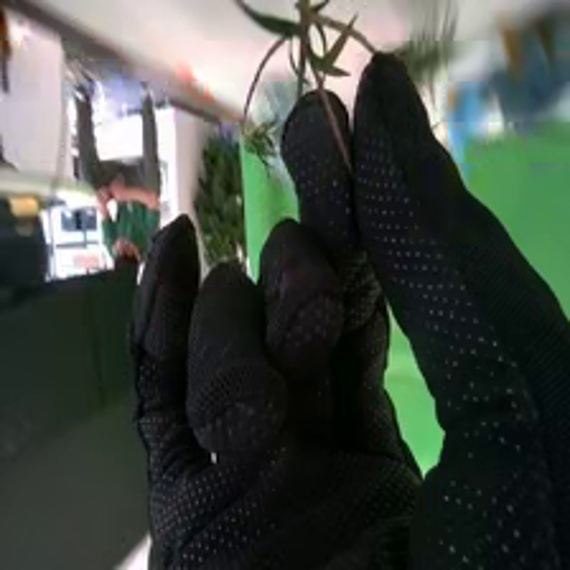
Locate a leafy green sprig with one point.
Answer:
[306, 26]

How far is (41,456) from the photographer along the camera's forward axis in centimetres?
46.7
